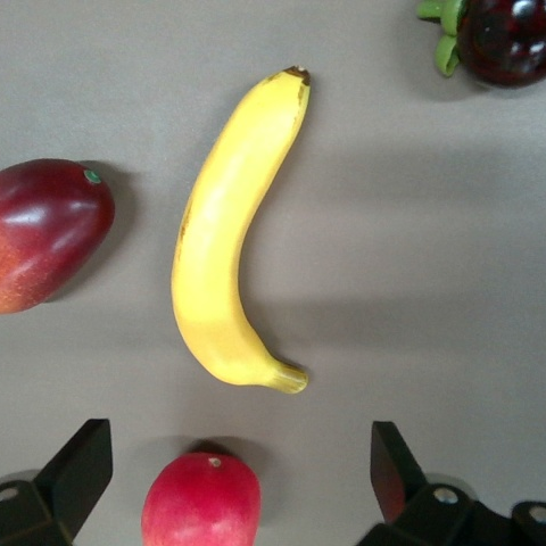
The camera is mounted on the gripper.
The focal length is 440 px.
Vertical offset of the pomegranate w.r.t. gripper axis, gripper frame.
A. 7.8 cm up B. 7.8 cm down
B.
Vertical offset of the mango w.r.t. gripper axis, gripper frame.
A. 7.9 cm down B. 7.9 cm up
B.
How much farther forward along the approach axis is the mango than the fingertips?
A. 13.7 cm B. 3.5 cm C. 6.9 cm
C.
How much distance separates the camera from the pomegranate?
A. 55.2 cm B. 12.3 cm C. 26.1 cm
C.
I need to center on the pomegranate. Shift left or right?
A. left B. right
A.
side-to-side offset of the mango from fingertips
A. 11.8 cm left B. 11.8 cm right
A.
